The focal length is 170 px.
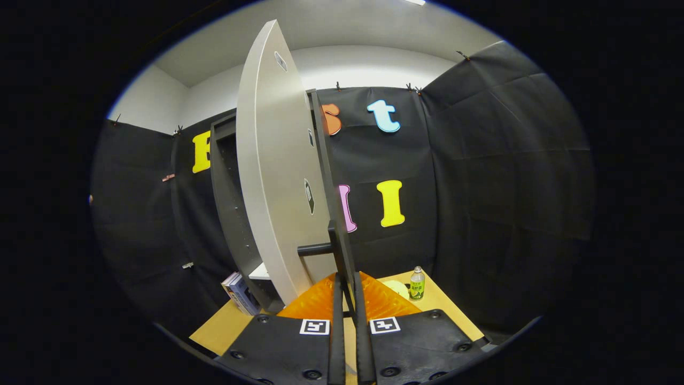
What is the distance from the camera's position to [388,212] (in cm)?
95.7

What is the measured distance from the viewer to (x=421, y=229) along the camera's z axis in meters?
0.989

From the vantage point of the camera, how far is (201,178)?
2.514 ft

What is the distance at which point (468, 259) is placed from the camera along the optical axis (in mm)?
782

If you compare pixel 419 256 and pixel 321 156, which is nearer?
pixel 321 156

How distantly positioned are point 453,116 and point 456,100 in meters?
0.115

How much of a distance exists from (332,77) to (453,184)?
1.075 m

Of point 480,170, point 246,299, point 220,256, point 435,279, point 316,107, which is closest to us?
point 316,107

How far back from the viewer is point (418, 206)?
0.971 meters

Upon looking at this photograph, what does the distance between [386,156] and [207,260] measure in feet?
4.406

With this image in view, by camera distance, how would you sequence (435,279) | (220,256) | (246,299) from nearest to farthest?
(246,299) → (220,256) → (435,279)

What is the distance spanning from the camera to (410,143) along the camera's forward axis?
92.9 centimetres

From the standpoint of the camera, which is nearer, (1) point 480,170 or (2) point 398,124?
(1) point 480,170

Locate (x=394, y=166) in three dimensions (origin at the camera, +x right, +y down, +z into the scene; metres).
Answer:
(0.269, -0.210, 0.934)

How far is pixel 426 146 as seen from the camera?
939mm

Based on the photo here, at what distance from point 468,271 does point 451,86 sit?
1216 mm

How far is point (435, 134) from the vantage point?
90.0cm

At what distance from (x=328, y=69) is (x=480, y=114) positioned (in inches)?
38.50

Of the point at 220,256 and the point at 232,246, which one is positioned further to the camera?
the point at 220,256

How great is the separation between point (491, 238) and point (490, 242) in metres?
0.028

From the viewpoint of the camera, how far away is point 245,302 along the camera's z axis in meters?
0.478

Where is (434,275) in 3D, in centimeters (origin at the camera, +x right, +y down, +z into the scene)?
(63.6, 62.9, 103.5)

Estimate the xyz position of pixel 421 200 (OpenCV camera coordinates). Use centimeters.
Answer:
(44.3, 0.9, 96.9)
